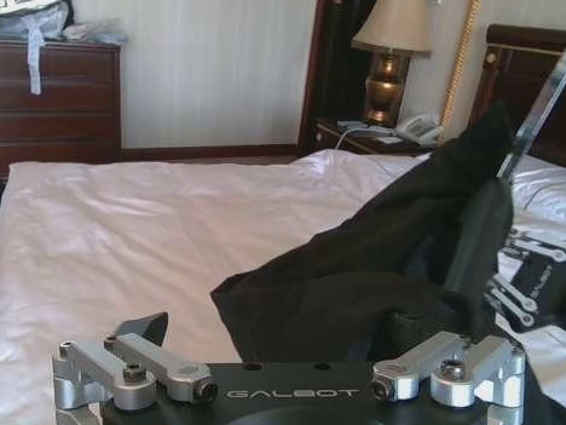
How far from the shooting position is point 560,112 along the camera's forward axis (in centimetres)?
209.6

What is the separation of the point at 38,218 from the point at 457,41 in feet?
7.480

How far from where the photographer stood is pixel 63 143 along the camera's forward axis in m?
2.854

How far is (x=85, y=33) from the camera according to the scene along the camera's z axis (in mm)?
2744

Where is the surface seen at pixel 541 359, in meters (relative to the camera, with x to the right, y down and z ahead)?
(0.491, 0.279, 0.936)

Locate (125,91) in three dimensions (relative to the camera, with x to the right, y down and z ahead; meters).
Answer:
(-1.145, -0.876, 3.386)

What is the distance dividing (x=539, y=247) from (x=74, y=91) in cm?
286.8

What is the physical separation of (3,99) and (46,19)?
0.518m

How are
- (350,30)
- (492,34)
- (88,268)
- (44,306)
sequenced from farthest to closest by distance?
(350,30) > (492,34) > (88,268) > (44,306)

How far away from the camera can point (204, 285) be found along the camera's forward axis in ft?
3.301

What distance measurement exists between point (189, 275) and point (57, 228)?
0.388m

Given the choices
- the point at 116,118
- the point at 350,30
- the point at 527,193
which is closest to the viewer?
the point at 527,193

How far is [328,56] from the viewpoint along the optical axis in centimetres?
386.1

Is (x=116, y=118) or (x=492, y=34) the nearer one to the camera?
(x=492, y=34)

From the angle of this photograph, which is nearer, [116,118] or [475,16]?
[475,16]

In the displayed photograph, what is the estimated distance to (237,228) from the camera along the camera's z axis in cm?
129.7

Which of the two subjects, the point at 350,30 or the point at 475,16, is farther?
the point at 350,30

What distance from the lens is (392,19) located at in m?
2.534

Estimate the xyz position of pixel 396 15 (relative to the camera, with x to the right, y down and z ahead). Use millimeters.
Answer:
(588, -1032, 2528)

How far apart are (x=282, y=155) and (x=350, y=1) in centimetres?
132.9

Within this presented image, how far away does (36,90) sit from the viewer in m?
2.663

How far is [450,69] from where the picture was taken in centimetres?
264.1

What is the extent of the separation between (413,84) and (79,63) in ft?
6.528
